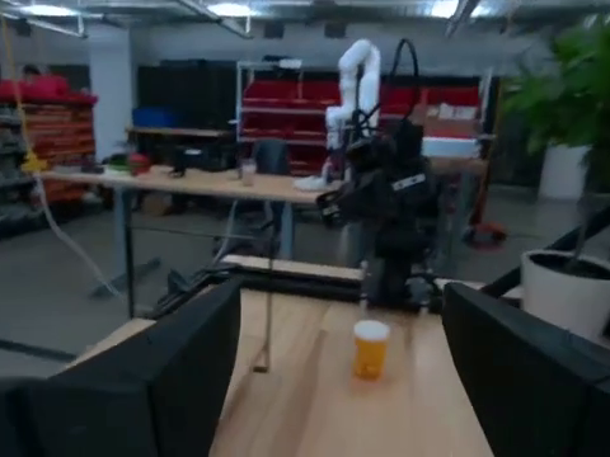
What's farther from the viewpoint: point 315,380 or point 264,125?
point 264,125
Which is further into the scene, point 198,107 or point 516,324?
point 198,107
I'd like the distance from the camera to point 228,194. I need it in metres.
2.48
